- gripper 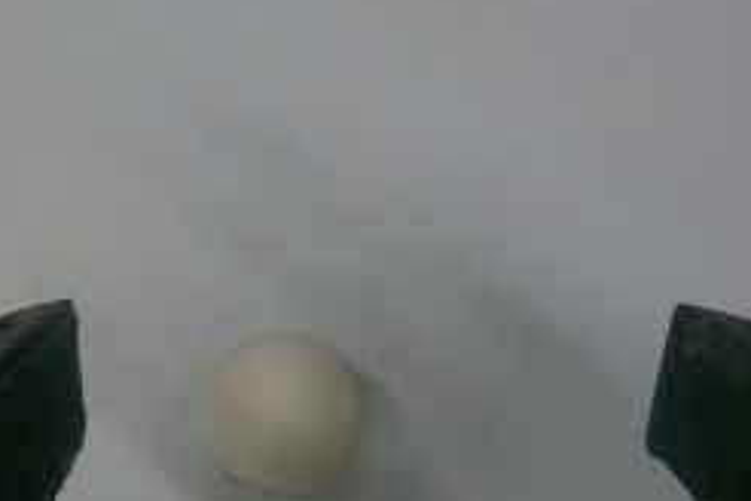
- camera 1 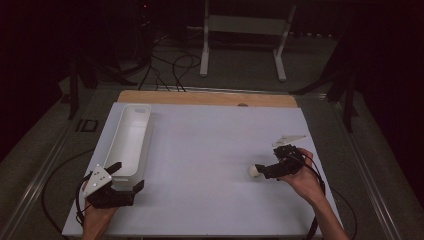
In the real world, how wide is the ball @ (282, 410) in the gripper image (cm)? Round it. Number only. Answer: 4
